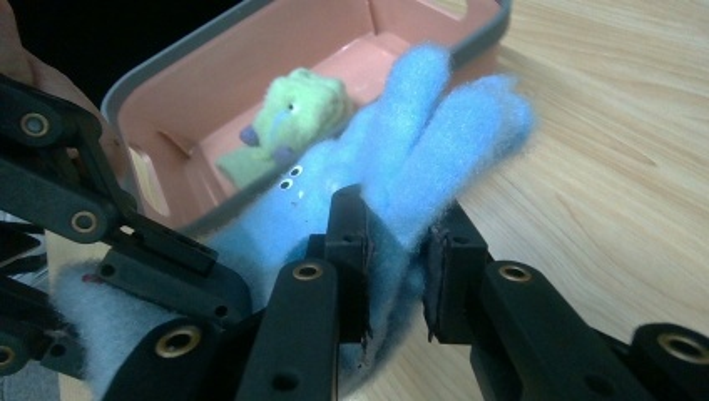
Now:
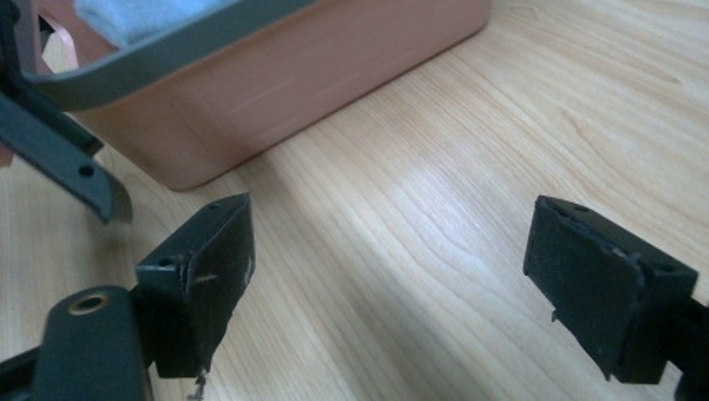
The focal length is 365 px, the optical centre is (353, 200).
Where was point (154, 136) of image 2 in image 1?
hidden
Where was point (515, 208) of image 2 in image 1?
hidden
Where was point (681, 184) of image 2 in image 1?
[658, 263]
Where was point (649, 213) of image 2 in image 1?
[632, 290]
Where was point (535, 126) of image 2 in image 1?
[535, 211]
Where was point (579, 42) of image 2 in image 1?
[569, 126]
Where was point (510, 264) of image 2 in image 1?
hidden
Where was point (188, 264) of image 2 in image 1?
on the gripper
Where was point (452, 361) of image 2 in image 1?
out of view
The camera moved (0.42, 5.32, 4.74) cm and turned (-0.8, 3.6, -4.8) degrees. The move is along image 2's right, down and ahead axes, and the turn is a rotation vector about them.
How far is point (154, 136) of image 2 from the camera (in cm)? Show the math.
Same point in image 1: hidden, so can't triangulate
Depth ≈ 16.9 cm
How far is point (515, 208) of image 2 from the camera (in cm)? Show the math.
Same point in image 1: hidden, so can't triangulate
Depth ≈ 17.1 cm
